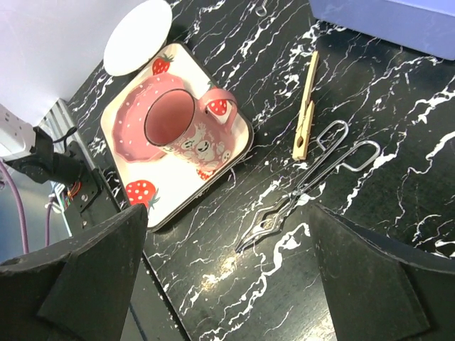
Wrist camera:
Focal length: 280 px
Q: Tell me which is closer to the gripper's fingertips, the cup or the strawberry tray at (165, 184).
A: the cup
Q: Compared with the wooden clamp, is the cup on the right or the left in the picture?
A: left
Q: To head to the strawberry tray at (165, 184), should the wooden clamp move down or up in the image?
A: down
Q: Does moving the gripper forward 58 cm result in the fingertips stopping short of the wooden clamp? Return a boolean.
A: false
